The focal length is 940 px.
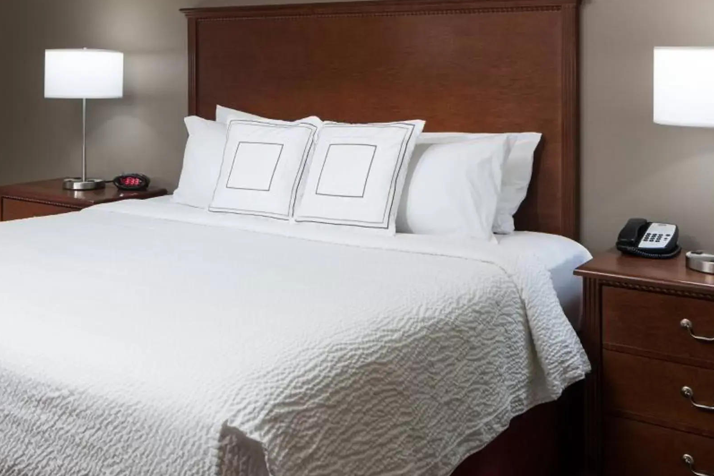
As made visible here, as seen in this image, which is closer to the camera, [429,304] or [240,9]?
[429,304]

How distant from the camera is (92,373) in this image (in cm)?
169

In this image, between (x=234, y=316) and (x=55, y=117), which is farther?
(x=55, y=117)

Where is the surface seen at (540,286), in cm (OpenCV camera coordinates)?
(49, 13, 263)

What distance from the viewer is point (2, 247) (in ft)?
8.91

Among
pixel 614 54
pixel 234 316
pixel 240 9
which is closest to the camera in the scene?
pixel 234 316

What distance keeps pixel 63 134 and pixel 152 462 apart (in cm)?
350

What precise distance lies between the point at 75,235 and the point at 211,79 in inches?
53.6

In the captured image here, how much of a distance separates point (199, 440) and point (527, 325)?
123 cm

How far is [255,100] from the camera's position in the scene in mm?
3991

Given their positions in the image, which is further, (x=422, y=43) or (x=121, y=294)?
(x=422, y=43)

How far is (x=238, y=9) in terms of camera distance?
401 cm

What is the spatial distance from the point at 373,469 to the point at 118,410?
1.61 feet

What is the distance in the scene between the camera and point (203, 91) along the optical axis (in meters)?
4.15

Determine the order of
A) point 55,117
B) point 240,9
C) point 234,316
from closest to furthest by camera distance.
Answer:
point 234,316, point 240,9, point 55,117

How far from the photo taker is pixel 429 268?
8.26 ft

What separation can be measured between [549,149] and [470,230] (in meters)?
0.51

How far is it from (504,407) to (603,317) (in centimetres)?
57

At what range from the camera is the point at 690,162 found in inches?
124

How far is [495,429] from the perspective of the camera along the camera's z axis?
2268 mm

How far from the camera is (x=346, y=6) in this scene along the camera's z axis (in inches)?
146

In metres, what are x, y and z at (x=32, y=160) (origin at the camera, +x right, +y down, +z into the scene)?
(-1.72, -0.41, 4.86)

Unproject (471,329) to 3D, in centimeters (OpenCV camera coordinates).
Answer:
(27, 21, 224)
